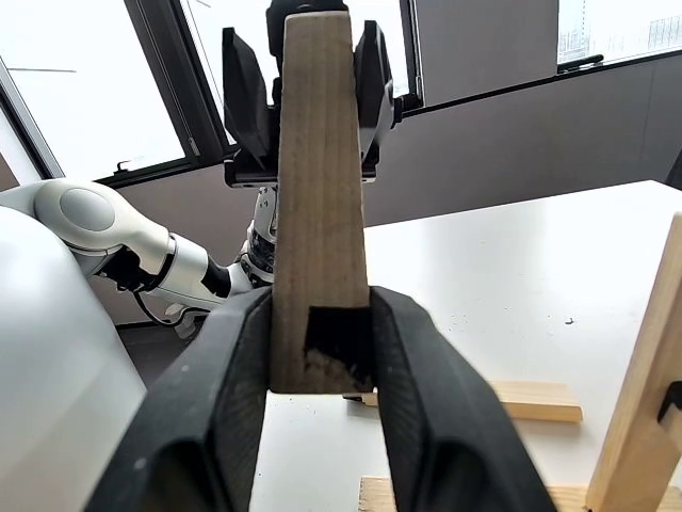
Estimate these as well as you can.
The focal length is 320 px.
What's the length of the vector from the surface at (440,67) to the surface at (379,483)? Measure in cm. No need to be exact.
Around 137 centimeters.
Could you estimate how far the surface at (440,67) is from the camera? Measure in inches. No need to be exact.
47 inches.
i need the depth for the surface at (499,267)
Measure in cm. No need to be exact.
I'd say 57 centimeters.
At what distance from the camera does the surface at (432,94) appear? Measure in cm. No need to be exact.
About 125 centimeters from the camera.
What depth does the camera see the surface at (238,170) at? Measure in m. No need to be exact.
Approximately 0.24 meters.
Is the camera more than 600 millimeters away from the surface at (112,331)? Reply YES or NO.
NO.
